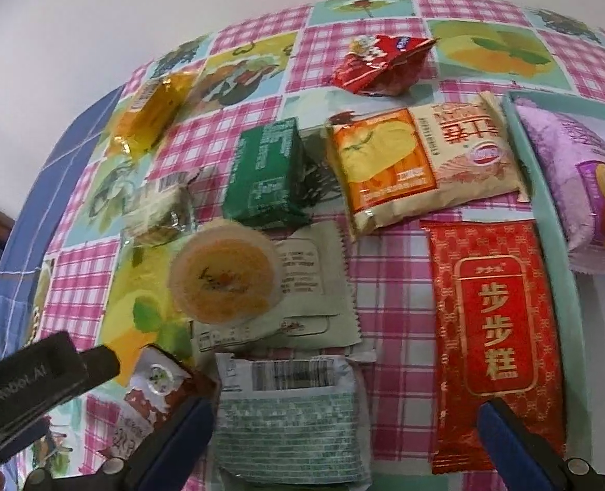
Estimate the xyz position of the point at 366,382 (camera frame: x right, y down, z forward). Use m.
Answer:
(0.027, 0.058, 0.125)

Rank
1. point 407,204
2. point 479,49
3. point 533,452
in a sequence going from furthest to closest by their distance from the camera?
point 479,49
point 407,204
point 533,452

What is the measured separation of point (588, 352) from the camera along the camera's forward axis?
0.304ft

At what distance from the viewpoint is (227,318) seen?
5.15 inches

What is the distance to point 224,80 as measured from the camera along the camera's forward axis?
0.952 ft

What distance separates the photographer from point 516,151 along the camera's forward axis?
13.7 cm

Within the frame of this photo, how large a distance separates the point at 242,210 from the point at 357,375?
0.099 meters

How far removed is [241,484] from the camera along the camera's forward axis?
11.7 centimetres

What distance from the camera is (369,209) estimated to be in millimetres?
142

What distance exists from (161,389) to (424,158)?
16.4 centimetres

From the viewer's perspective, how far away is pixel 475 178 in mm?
128

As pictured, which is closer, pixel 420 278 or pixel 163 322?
pixel 420 278

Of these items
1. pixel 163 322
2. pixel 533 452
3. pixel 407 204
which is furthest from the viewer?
pixel 163 322

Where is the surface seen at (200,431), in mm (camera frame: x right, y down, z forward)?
(-36, 60, 90)

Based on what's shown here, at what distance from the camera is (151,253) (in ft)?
0.685

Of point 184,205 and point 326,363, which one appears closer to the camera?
point 326,363

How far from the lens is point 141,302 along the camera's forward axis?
0.193 m

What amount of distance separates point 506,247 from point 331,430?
0.349 feet

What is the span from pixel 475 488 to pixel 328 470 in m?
0.064

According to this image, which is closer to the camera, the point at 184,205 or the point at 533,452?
the point at 533,452

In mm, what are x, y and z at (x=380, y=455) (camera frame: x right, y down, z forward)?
(31, 86, 108)

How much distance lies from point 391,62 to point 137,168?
0.239 metres

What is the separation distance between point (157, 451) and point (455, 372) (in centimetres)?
11.0
